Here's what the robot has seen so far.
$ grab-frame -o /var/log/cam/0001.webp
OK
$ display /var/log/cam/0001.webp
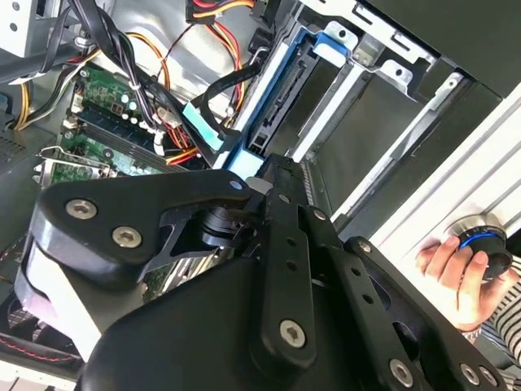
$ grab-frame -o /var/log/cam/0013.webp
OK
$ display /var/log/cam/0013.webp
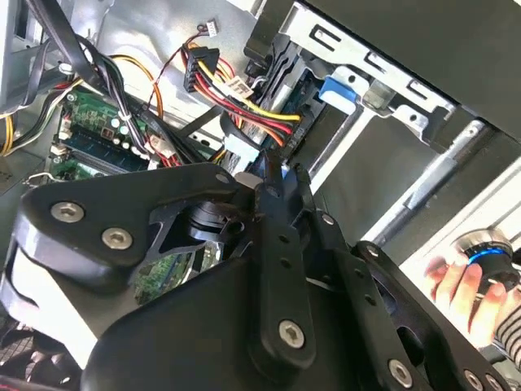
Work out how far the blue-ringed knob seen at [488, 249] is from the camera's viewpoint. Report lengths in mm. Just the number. 375
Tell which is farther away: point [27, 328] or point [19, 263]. point [27, 328]
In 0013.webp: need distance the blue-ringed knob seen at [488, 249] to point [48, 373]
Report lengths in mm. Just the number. 491
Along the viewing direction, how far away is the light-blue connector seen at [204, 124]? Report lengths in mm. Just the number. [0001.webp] 171
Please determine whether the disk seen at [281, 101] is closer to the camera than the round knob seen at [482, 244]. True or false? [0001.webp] True.
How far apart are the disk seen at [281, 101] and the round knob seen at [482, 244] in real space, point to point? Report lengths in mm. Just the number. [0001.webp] 338
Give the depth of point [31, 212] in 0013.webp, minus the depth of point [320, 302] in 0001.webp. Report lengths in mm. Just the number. -21
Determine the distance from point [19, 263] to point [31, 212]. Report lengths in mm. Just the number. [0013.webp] 13
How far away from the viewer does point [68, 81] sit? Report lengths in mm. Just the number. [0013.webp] 264
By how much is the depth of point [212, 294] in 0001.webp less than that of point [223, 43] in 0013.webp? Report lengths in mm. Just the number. 208
